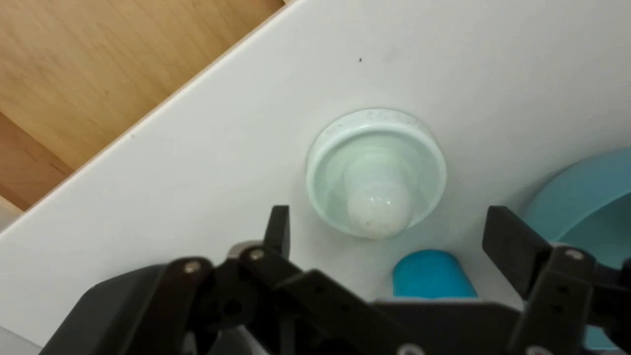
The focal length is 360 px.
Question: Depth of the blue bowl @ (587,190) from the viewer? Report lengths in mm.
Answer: 227 millimeters.

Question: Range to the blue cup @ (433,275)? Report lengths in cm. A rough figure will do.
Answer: 29 centimeters.

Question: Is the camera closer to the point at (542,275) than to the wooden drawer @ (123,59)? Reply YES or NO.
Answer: YES.

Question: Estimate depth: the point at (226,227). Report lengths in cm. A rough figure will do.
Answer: 32 centimeters.

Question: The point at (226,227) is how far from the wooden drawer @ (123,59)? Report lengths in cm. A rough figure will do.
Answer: 24 centimeters.

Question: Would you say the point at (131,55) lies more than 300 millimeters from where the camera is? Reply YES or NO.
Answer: YES.

